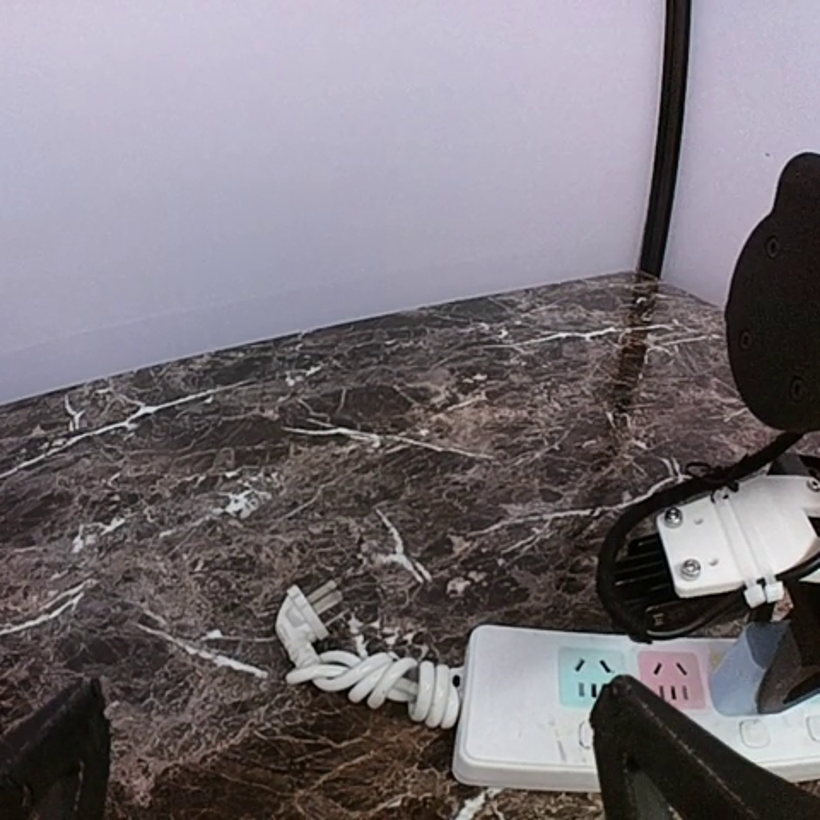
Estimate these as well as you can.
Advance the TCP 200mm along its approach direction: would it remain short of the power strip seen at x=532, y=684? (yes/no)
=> no
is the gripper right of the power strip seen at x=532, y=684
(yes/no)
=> no
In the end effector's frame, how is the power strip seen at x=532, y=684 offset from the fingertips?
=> right by 83mm, down by 127mm, forward by 109mm
